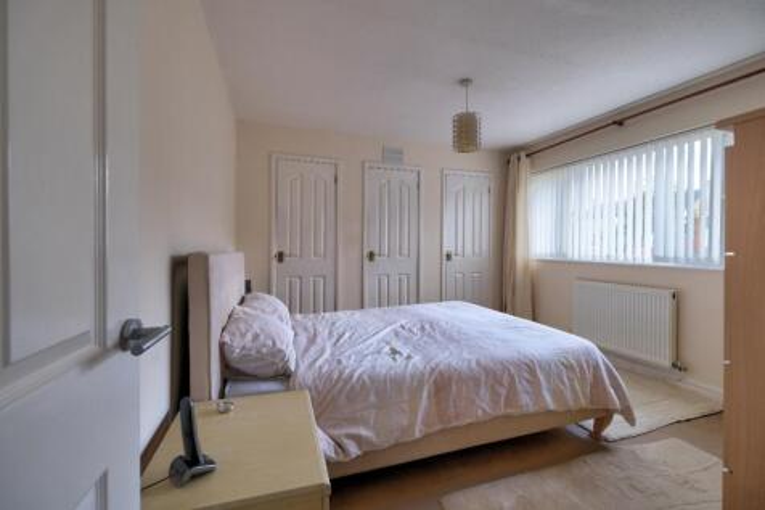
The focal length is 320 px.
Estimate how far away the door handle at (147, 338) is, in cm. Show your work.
Endpoints: (119, 333), (170, 333)
True size ≈ 7.4 cm
Apparent size = 170 - 119 = 51 px
Distance from the camera = focal length × true size / apparent size = 320 × 7.4 / 51 = 46.4 cm
